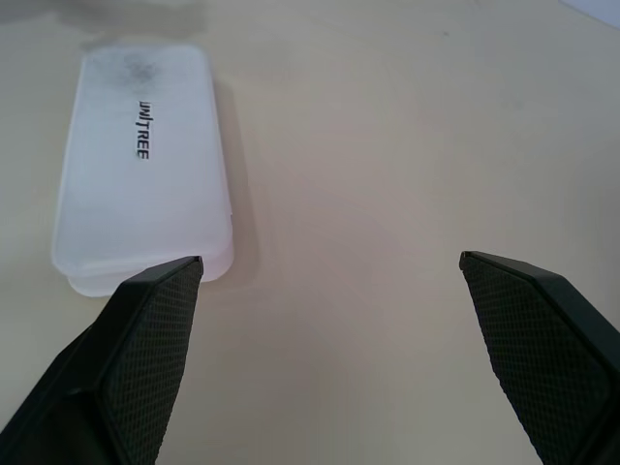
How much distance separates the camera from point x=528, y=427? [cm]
7.2
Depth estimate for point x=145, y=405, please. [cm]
6.6
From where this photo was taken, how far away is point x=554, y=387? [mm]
65
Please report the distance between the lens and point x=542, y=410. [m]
0.068
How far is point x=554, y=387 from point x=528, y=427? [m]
0.013
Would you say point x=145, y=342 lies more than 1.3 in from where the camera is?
Yes
